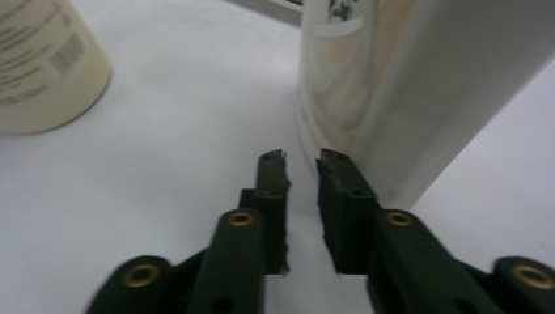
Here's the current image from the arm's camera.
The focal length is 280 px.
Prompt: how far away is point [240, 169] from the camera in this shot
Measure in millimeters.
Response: 151

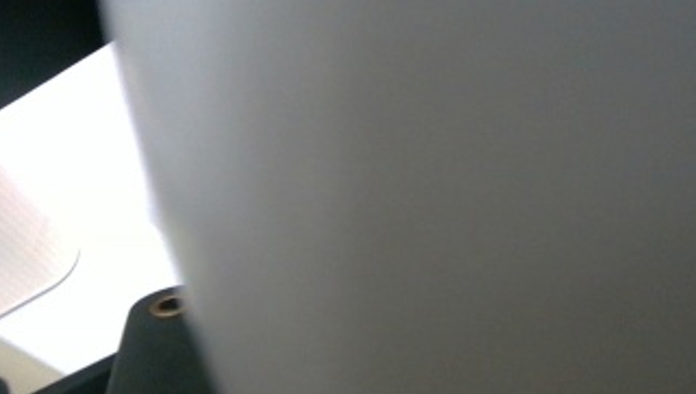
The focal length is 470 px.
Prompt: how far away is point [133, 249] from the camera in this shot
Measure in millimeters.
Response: 362

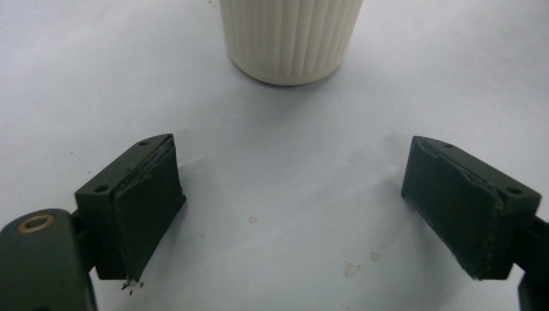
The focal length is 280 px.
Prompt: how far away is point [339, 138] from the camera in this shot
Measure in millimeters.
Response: 114

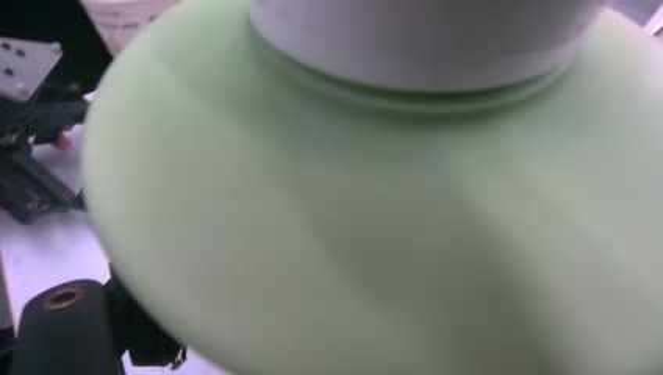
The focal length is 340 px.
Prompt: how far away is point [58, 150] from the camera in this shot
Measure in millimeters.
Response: 324

